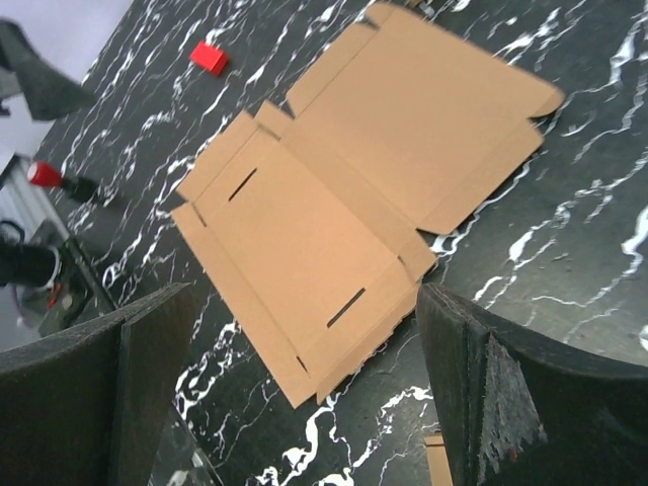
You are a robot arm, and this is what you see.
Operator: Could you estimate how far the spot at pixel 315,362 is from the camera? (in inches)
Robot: Approximately 14.2 inches.
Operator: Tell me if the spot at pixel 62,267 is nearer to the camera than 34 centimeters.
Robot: No
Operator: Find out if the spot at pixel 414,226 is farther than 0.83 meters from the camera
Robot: No
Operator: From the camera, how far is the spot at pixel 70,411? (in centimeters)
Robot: Roughly 7.5 centimeters.
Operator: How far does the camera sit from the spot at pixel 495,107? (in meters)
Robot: Close to 0.344 meters.
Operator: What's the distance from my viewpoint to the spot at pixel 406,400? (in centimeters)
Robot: Close to 32.0 centimeters.
